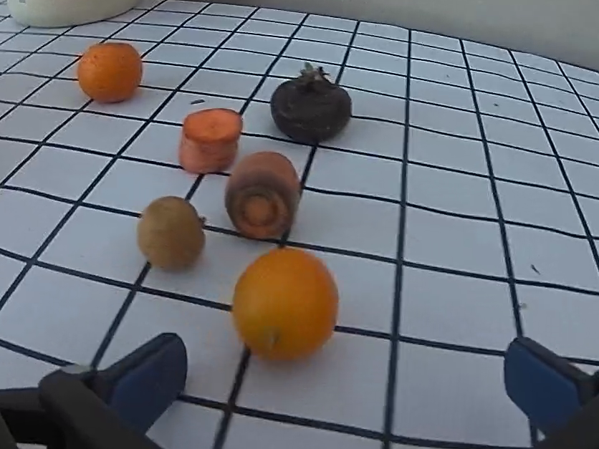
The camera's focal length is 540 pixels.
Which way, left or right, should the tangerine at pixel 109,72 be pushed, as seen from the camera, to bring it to the middle of the picture?
Answer:
Right.
If a cord tied at the lens exactly reached the orange at pixel 284,303, would it be too short for the tangerine at pixel 109,72?
Answer:
Yes.
Sweeping your eyes right to left across the picture, which one do you see second, the kiwi or the orange at pixel 284,303?
Answer:
The kiwi.
By the rule that equal-sized things look smaller with distance, which of two equal-sized objects at these positions would seem largest, the tangerine at pixel 109,72 or the kiwi?
Answer:
The kiwi.
In the camera image, which one lacks the other on its left side: the tangerine at pixel 109,72 or the dark mangosteen?
Answer:
The tangerine.
Exchanging the kiwi with the orange at pixel 284,303, does the kiwi travel toward the image's left or right side?
Answer:
Right.
